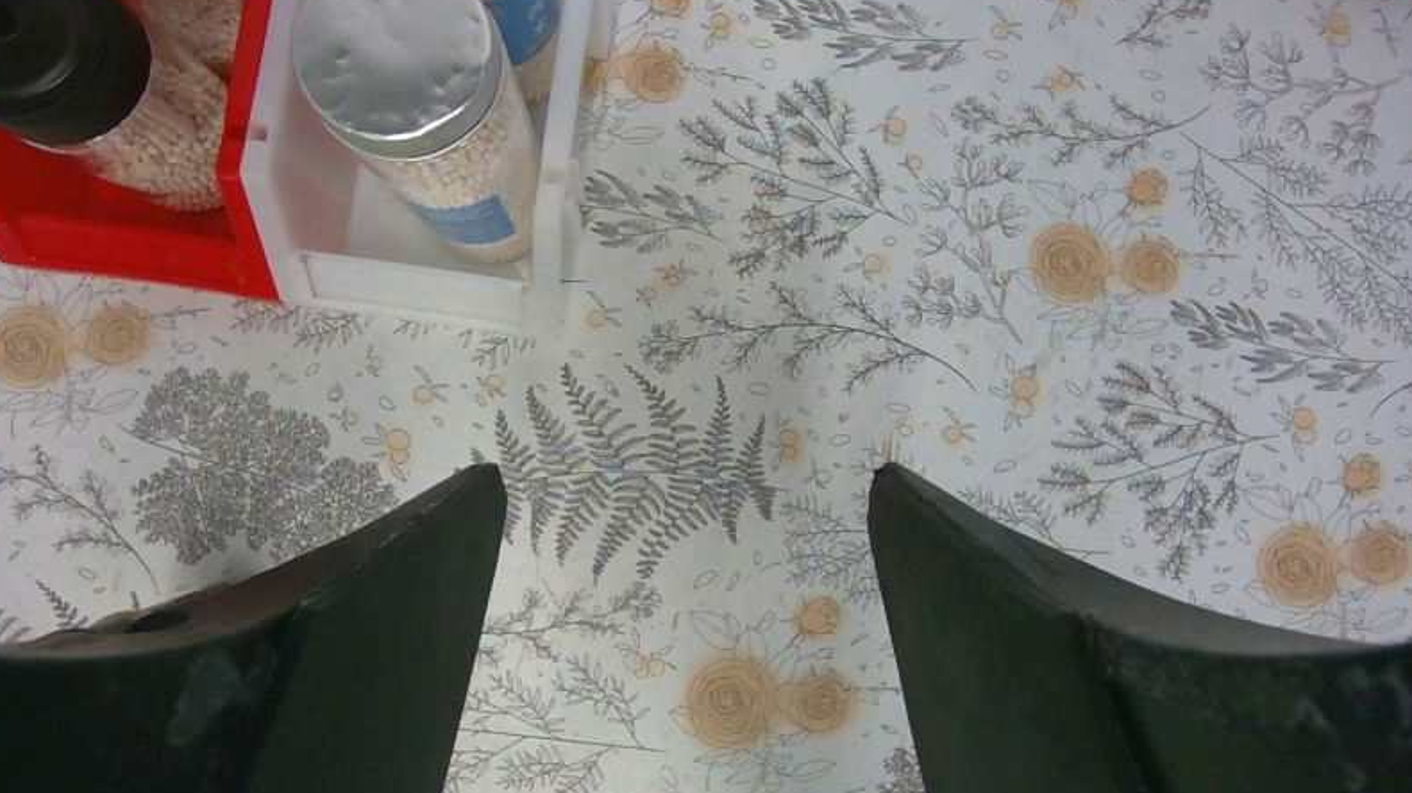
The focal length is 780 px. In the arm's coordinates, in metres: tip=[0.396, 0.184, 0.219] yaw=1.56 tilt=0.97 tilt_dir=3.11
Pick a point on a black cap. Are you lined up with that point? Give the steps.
Black cap: at (50, 81)
Spot straight below the gripper: (677, 468)
Error right in the image ~ -0.209 m
Error up in the image ~ 0.131 m
Image right, in the arm's axes = (cos(yaw), sin(yaw)) = (cos(1.56), sin(1.56)) = (0.011, 1.000)
Image up, in the arm's axes = (-sin(yaw), cos(yaw)) = (-1.000, 0.011)
Move = error right * image right + error up * image up = -0.209 * (0.011, 1.000) + 0.131 * (-1.000, 0.011) = (-0.133, -0.208) m
Goal = tip + move = (0.396, 0.184) + (-0.133, -0.208) = (0.263, -0.024) m
Length of the move = sqrt((-0.133)**2 + (-0.208)**2) = 0.247 m
Lined up (within 0.02 m)? 0.247 >= 0.02, so no
